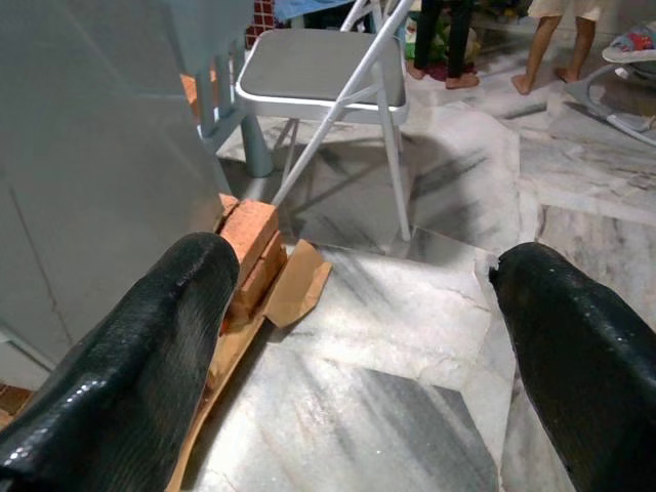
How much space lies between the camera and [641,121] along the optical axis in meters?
1.434

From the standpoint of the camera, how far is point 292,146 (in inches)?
44.06

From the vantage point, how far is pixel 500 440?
0.797 m

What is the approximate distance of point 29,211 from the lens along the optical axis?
17.06 inches

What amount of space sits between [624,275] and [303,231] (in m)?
0.820

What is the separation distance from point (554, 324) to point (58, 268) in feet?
1.757

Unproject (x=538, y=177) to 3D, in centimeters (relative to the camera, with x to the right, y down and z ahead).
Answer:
(65.3, -19.6, 127.7)

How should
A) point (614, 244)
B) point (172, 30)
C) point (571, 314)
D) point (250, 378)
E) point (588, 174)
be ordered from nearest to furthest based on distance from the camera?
1. point (571, 314)
2. point (172, 30)
3. point (250, 378)
4. point (614, 244)
5. point (588, 174)

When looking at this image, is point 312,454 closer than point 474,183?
Yes

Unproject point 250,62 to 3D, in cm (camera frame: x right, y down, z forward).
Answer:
(-17.6, -41.3, 95.6)

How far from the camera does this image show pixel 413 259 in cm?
107.4

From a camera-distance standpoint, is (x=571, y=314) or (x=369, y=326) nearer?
(x=571, y=314)

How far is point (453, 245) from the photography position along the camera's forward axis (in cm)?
110.3

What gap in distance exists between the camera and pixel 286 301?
3.072 ft

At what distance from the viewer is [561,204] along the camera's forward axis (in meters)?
1.198

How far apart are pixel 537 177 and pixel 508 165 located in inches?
3.67

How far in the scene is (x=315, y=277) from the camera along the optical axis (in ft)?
3.353

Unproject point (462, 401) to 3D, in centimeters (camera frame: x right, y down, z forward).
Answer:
(27.7, 32.6, 84.4)

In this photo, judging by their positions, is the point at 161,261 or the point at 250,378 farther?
the point at 250,378

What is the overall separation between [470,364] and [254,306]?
1.605ft

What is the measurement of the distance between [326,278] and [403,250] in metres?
0.222

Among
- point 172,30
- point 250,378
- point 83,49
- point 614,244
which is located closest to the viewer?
point 83,49

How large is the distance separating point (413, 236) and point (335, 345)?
38.5 centimetres
